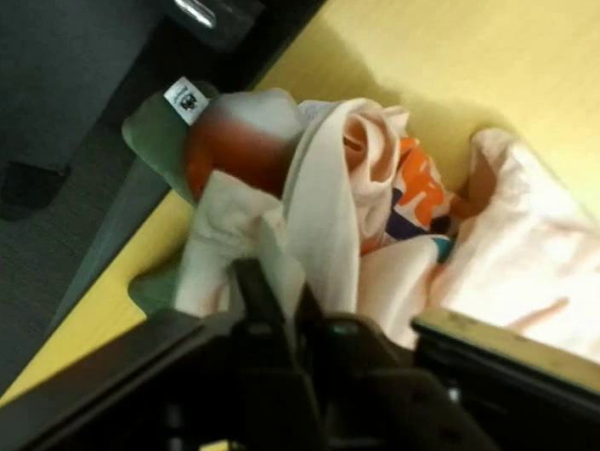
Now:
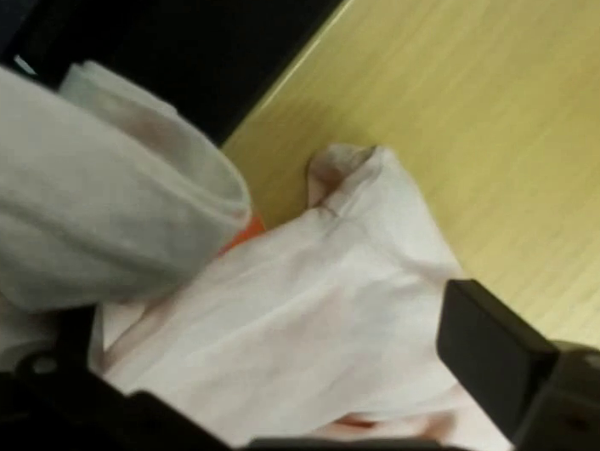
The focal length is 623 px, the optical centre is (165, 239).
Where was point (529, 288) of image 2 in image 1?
[542, 98]
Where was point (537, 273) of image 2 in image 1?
[548, 87]
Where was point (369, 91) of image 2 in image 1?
out of view
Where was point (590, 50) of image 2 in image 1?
out of view
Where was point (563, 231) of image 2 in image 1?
[570, 57]
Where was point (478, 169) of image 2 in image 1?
[510, 13]
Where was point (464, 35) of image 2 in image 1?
out of view
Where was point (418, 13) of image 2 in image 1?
out of view
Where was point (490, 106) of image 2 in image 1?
out of view
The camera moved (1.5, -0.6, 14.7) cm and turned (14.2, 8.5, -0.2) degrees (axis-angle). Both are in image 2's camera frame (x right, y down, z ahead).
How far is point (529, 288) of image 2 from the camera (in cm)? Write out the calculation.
Same point in image 1: (542, 98)
Lens distortion: small
With the camera's turn undone = (542, 98) rotated by (-14.2, -8.5, 0.2) degrees = (418, 260)
Disparity in x = 418 - 529 = -111 px
Pixels from centre = 418 - 165 = 253 px
Depth = (focal length * move right - pixels from centre * move ahead) / disparity = (623 * 1.5 - 253 * 14.7) / (-111) = (934.5 - 3719.1) / (-111) = -2784.6 / (-111) = 25.1 cm
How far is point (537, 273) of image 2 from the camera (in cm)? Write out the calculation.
Same point in image 1: (548, 87)
Lens distortion: small
With the camera's turn undone = (548, 87) rotated by (-14.2, -8.5, 0.2) degrees = (422, 251)
Disparity in x = 422 - 537 = -115 px
Pixels from centre = 422 - 165 = 257 px
Depth = (focal length * move right - pixels from centre * move ahead) / disparity = (623 * 1.5 - 257 * 14.7) / (-115) = (934.5 - 3777.9) / (-115) = -2843.4 / (-115) = 24.7 cm
